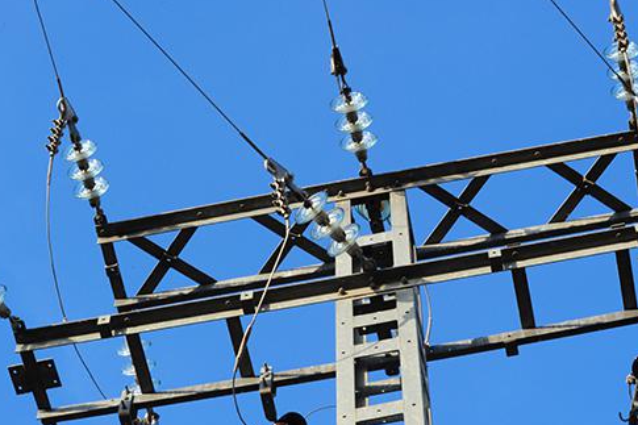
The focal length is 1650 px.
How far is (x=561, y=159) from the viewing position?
11.7 meters

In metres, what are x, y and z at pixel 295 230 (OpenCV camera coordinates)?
(-0.17, 0.13, 11.66)

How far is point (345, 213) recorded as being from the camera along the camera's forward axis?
10874 mm

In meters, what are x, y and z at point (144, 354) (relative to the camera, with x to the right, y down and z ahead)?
(-1.19, 0.97, 11.27)

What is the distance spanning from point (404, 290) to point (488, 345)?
0.67 metres

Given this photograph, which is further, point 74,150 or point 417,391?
point 74,150

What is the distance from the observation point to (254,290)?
37.9ft

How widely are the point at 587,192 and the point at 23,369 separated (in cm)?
415

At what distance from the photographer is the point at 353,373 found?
34.1 ft

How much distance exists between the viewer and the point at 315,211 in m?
10.6

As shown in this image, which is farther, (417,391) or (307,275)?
(307,275)

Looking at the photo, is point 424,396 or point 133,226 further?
point 133,226

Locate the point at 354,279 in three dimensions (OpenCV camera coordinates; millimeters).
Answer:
(234, 441, 10844)

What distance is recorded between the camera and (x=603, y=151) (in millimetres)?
11652

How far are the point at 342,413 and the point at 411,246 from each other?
1591mm

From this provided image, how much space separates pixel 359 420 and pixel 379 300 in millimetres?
1160

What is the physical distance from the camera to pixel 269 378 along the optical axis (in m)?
10.9

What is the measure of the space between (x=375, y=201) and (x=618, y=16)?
7.07ft

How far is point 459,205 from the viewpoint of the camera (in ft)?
38.5

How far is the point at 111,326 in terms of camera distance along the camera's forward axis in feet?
36.7

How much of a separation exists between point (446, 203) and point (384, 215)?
1.55 feet
